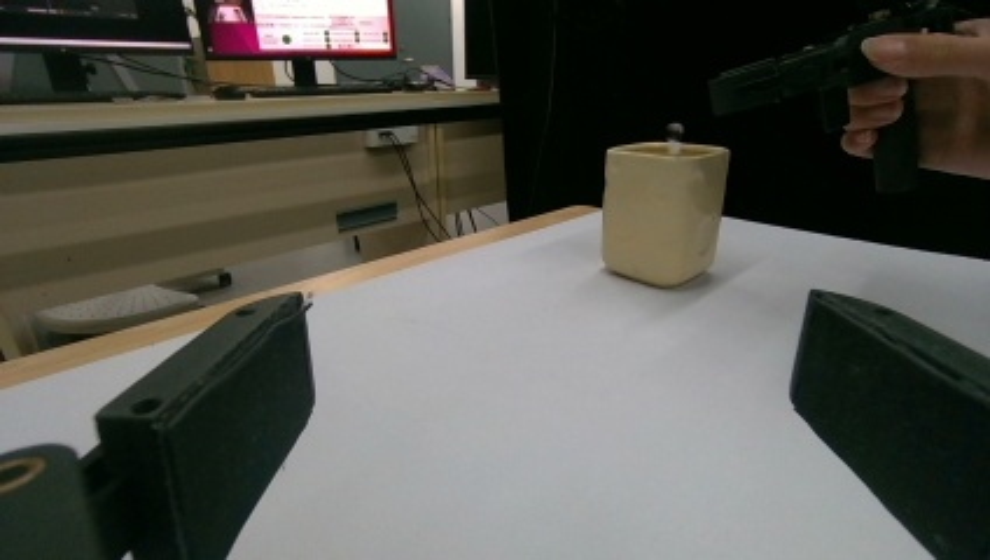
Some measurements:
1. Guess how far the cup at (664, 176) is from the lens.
0.389 metres
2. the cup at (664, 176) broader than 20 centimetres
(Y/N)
N
